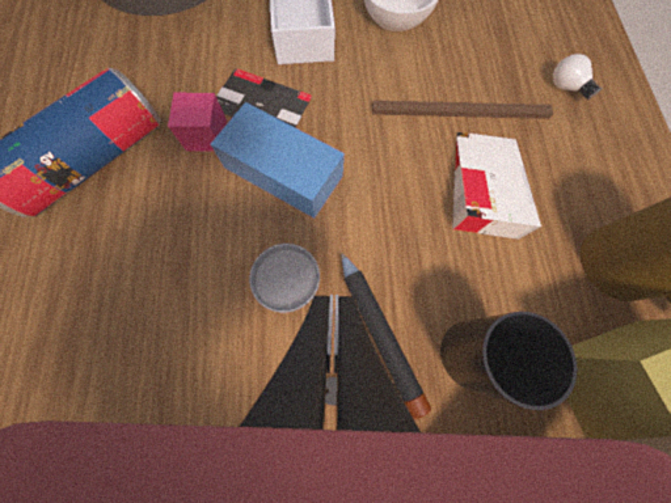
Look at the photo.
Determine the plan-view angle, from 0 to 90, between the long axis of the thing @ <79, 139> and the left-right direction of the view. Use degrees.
46
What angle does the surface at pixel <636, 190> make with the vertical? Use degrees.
90
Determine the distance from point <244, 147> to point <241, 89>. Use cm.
10
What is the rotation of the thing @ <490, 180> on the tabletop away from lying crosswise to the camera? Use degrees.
82
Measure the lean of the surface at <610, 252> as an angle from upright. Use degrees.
0
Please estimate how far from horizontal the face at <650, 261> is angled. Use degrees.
90
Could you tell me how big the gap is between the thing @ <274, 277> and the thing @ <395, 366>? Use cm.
2
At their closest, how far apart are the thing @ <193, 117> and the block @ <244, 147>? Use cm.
1
